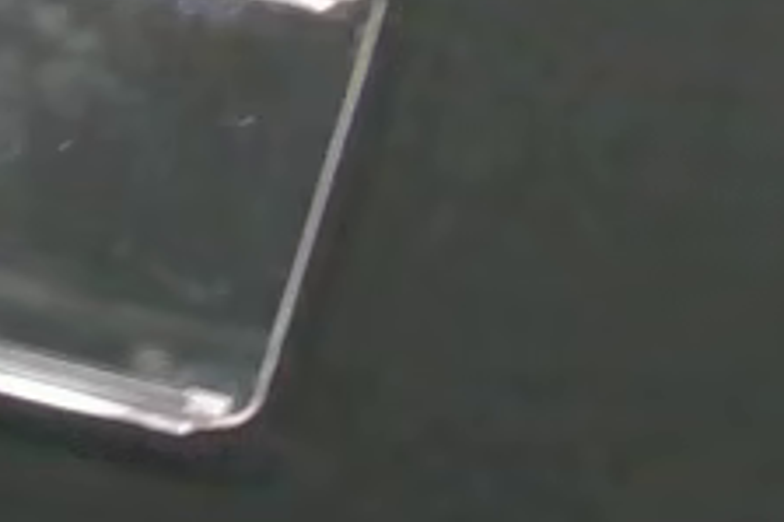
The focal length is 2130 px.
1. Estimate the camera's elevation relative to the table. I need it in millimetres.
Roughly 348 mm
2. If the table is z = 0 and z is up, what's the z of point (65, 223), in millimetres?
Roughly 0 mm
